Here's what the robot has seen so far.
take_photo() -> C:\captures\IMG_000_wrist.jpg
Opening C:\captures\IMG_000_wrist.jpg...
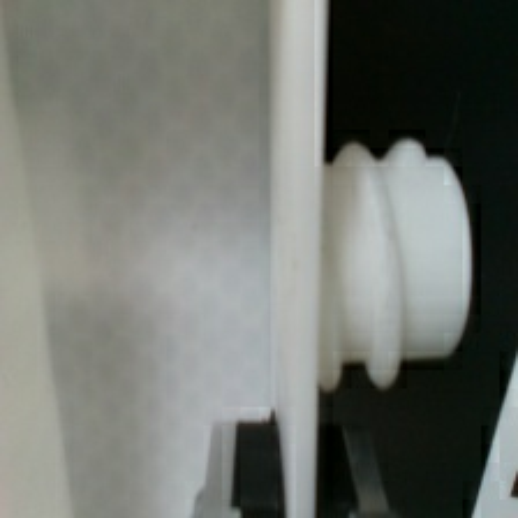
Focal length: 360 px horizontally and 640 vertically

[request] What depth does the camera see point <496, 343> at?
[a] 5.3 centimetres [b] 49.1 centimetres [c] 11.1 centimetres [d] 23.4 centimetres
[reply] [c] 11.1 centimetres
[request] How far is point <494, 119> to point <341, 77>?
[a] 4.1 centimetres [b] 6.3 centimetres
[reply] [a] 4.1 centimetres
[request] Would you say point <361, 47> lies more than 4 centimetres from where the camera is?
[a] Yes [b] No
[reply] [a] Yes
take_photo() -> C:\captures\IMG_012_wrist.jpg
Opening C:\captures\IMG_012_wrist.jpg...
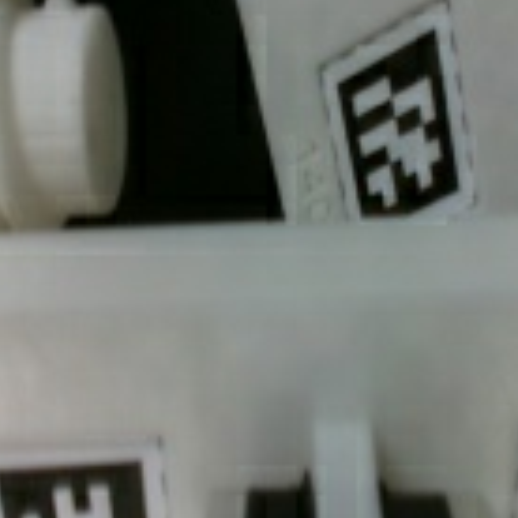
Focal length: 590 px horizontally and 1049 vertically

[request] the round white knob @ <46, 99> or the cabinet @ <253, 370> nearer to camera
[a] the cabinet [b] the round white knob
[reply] [a] the cabinet
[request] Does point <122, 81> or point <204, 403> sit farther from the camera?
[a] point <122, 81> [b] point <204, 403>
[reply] [a] point <122, 81>
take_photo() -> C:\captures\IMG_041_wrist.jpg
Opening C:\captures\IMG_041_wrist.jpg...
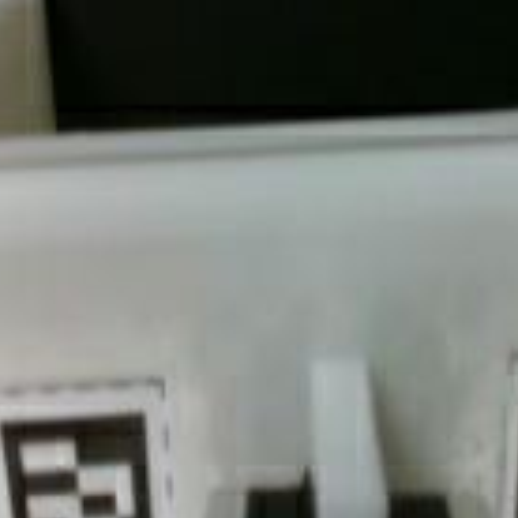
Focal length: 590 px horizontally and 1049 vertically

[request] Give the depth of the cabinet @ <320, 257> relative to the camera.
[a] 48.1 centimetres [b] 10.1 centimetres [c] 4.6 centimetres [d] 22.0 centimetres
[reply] [b] 10.1 centimetres
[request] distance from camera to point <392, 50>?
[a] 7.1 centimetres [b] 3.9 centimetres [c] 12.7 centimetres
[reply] [c] 12.7 centimetres
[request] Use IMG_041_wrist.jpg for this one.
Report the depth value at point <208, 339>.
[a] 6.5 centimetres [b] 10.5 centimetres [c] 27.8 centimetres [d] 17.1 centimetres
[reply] [b] 10.5 centimetres
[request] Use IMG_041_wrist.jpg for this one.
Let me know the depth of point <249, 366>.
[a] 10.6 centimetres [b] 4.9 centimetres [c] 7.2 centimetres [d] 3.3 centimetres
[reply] [a] 10.6 centimetres
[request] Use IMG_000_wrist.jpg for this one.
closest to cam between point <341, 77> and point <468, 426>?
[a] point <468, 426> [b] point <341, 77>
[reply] [b] point <341, 77>
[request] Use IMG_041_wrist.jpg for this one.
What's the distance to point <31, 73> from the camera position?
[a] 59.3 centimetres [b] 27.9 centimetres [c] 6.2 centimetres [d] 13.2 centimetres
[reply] [d] 13.2 centimetres
